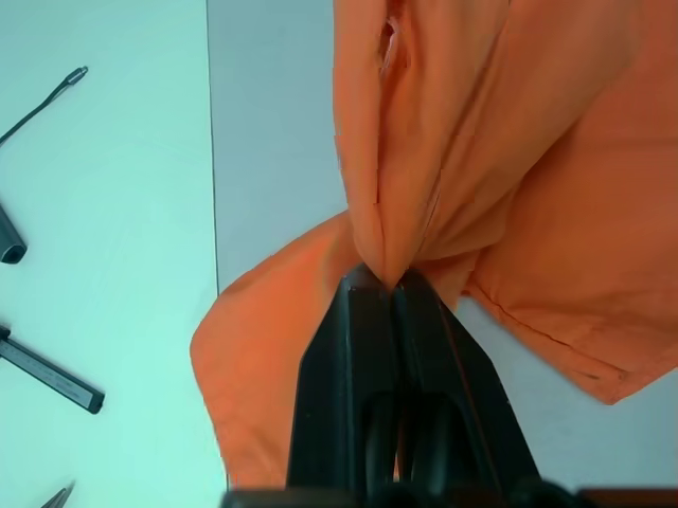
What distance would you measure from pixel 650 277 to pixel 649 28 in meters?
0.121

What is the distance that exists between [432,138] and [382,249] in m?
0.022

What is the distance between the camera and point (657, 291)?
174mm

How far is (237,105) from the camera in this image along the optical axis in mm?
359

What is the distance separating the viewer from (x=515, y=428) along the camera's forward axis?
0.060 m

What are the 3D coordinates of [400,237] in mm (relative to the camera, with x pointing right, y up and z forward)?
(12, 3, 78)

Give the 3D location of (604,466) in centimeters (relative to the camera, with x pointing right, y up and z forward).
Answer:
(12.9, -10.2, 19.9)

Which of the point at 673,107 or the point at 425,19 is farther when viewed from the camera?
the point at 673,107

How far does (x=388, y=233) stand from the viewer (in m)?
0.078

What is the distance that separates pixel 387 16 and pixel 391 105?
1.5 cm

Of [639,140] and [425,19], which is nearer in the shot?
[425,19]

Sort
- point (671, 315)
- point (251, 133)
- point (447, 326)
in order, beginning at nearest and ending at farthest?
1. point (447, 326)
2. point (671, 315)
3. point (251, 133)

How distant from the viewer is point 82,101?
18.14 inches

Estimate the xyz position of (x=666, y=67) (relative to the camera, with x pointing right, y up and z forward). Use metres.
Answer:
(0.155, 0.089, 0.192)

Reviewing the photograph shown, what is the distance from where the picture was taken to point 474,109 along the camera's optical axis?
0.085m

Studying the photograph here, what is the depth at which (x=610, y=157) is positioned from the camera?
0.638 ft

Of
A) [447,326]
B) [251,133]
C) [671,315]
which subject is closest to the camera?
[447,326]

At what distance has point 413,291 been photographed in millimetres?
74

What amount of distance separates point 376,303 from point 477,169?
0.039 metres

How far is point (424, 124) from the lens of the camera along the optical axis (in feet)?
0.250

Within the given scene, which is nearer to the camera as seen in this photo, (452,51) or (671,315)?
(452,51)

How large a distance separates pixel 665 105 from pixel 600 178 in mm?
45
